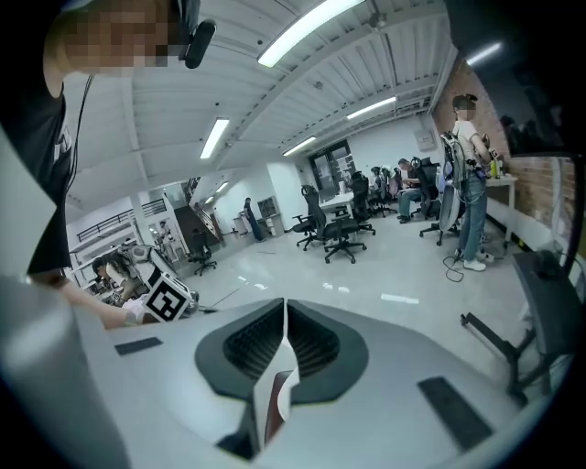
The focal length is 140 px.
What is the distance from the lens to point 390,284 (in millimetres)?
1082

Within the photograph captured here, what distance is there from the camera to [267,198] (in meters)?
4.26

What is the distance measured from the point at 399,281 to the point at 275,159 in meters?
4.38

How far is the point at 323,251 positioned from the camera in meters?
2.28

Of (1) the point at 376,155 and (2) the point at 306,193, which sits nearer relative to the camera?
(2) the point at 306,193

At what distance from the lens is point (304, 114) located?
2587 mm

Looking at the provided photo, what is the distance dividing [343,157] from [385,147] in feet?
4.53

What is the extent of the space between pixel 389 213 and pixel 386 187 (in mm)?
656

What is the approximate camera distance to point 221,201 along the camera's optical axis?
4.94 m

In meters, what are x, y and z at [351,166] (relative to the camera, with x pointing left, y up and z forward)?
(-2.179, 2.320, 4.188)

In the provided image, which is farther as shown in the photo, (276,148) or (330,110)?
(276,148)

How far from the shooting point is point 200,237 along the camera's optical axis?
118.46 inches

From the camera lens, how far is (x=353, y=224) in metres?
1.69

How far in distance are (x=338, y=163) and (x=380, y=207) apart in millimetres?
2257

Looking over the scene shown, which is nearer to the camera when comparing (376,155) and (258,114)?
(258,114)

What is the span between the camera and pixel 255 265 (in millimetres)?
2654

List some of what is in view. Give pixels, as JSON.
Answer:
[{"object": "brown chair seat", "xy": [276, 398]}]

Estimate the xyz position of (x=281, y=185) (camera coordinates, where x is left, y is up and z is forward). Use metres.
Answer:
(0.171, 1.529, 4.185)
